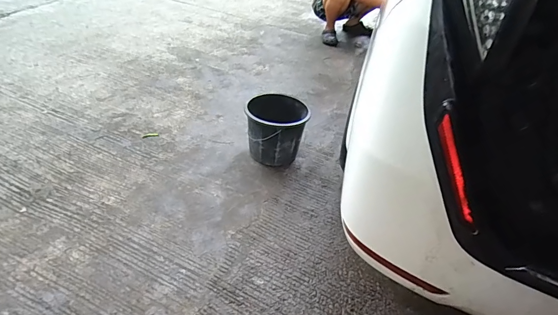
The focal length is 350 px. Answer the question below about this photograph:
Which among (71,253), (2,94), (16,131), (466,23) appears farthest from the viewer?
(2,94)

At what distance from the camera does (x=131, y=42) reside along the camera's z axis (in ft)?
7.733

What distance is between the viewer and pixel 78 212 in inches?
47.05

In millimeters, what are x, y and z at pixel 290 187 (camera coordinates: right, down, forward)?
(44, 121, 1392)

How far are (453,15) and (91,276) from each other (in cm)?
108.6

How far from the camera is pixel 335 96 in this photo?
6.453 ft

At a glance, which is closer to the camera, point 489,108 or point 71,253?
point 489,108

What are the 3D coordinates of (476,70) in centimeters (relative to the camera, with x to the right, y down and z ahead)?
(26.2, -11.5, 46.1)

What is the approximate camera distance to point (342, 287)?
3.523 feet

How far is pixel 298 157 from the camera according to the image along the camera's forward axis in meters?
1.540

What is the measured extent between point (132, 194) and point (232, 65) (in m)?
1.203

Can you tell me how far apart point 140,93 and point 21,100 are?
0.556 m

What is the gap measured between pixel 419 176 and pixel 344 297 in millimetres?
661

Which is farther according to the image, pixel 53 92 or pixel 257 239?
pixel 53 92

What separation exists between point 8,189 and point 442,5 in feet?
4.765

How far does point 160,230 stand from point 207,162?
0.387 meters

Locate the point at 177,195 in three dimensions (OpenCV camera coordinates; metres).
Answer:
(-0.380, 0.142, 1.296)

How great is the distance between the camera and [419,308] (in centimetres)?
104.7

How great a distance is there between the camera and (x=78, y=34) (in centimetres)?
238.2

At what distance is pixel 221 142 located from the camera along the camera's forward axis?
156.7 centimetres

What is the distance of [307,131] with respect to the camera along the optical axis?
1.743 metres

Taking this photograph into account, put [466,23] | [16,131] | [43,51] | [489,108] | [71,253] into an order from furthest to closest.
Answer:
[43,51], [16,131], [71,253], [489,108], [466,23]
